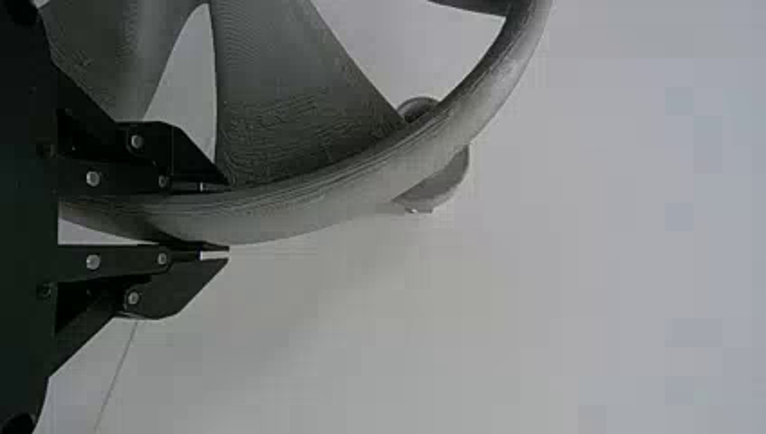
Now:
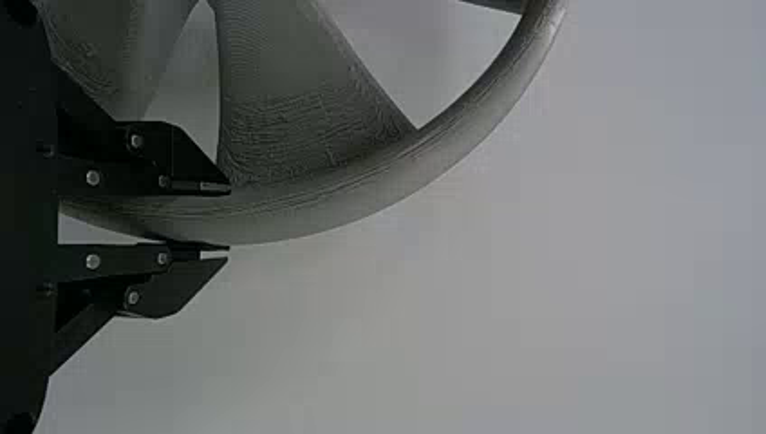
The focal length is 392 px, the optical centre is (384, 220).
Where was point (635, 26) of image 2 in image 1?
[680, 241]
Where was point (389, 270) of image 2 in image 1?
[459, 396]
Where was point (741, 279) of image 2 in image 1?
out of view
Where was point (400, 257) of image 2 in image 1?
[469, 388]
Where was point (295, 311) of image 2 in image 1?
[383, 413]
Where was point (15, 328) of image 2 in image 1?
on the gripper
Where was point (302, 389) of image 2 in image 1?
out of view
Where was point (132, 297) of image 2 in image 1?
on the gripper
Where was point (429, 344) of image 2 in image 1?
out of view
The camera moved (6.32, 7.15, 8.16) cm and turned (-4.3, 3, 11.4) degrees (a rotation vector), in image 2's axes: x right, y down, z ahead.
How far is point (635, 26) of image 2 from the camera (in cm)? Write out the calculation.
Same point in image 1: (680, 241)
Lens distortion: small
Without the rotation = (680, 241) rotated by (4.3, -3, -11.4) degrees = (646, 157)
Disparity in y = 157 - 26 = 131 px
Pixels from centre = 157 - 220 = -63 px
Depth = (focal length × move down - pixels from centre × move ahead) / disparity = (392 × 7.15 - (-63) × 8.16) / 131 = (2802.8 - (-514.08)) / 131 = 3316.88 / 131 = 25.3 cm
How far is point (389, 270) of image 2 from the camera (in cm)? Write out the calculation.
Same point in image 1: (459, 396)
Lens distortion: small
Without the rotation = (459, 396) rotated by (4.3, -3, -11.4) degrees = (465, 345)
Disparity in x = 465 - 389 = 76 px
Pixels from centre = 465 - 384 = 81 px
Depth = (focal length × move right - pixels from centre × move ahead) / disparity = (392 × 6.32 - 81 × 8.16) / 76 = (2477.44 - 660.96) / 76 = 1816.48 / 76 = 23.9 cm
